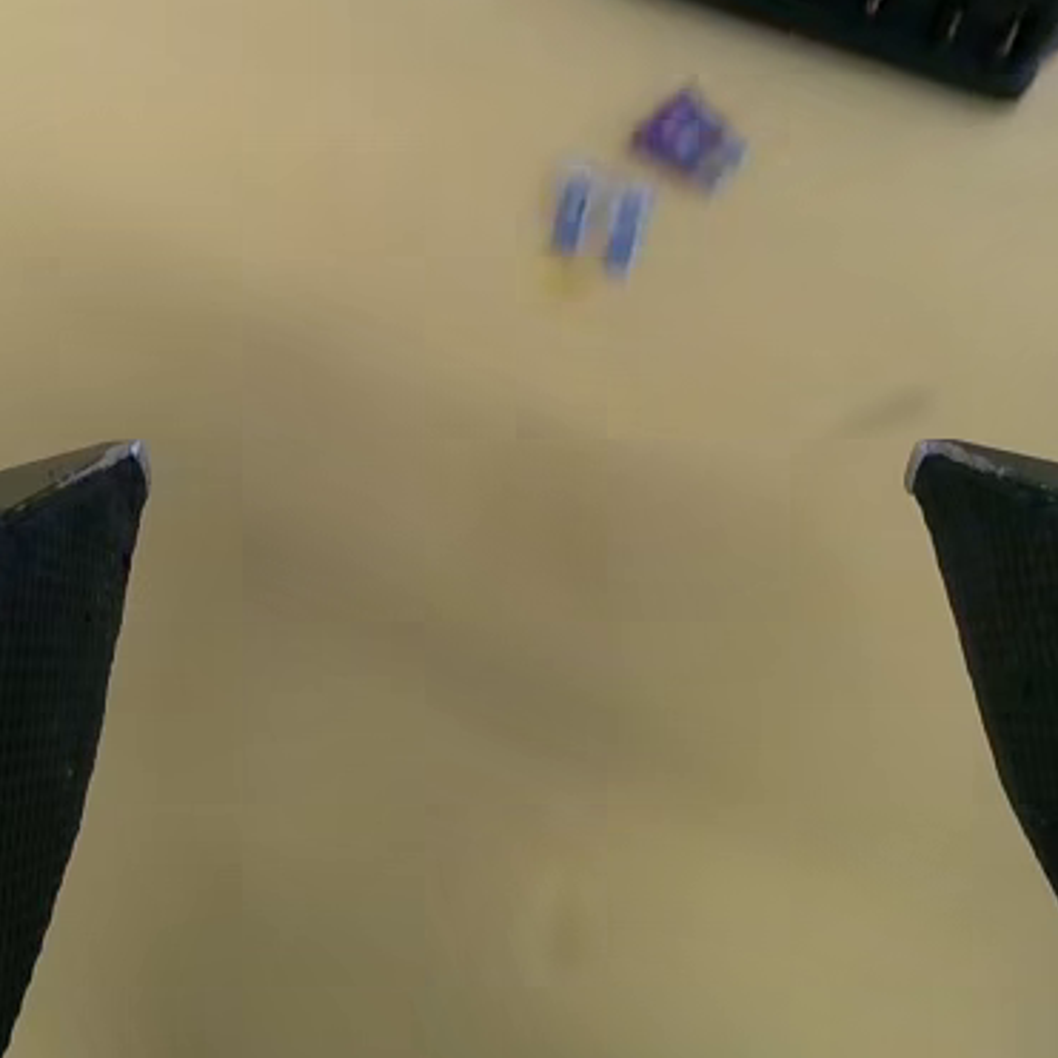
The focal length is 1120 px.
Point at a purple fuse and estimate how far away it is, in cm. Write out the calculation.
Position in the image: (688, 135)
Edges: (656, 110), (723, 177)
Size in the image = √((723 - 656)² + (177 - 110)²) = 95 px
Physical size ≈ 1.8 cm
Distance from the camera = focal length · physical size / size in the image = 1120 · 1.8 / 95 = 21.2 cm
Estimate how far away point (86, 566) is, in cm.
8.8
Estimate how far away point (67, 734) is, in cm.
8.2
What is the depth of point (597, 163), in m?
0.214
